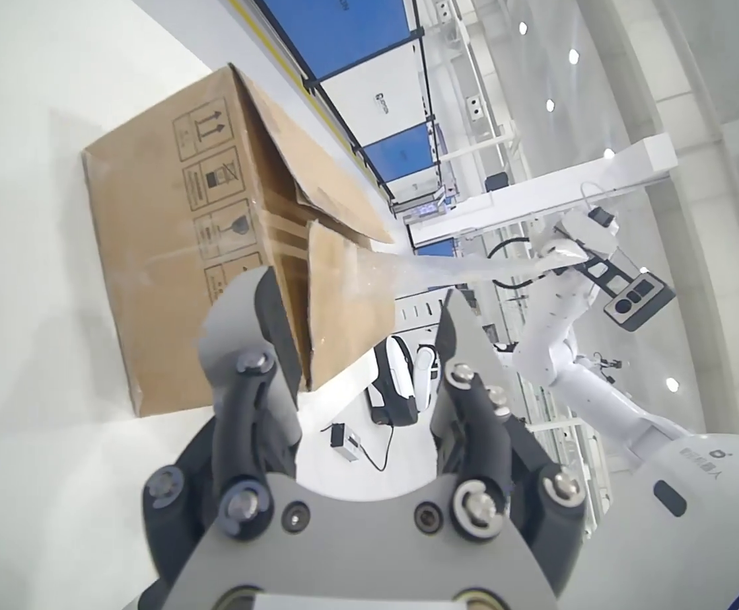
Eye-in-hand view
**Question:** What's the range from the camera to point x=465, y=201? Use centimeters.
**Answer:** 678.2 cm from the camera.

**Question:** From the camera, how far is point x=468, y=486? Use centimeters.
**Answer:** I'd estimate 6.2 cm.

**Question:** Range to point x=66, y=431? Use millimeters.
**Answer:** It's 207 mm away.

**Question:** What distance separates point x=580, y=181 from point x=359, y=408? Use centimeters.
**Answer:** The distance is about 627.8 cm.

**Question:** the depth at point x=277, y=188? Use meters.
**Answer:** Roughly 0.233 m.

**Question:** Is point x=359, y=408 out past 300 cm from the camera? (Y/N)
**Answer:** N

